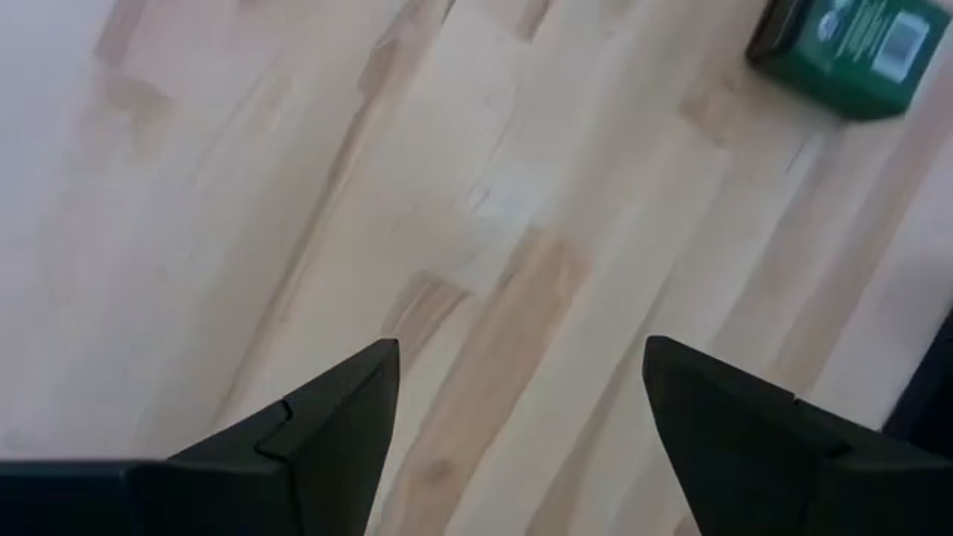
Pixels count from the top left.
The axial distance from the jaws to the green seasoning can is 170 mm.
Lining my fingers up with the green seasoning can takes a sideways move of 174 mm right.
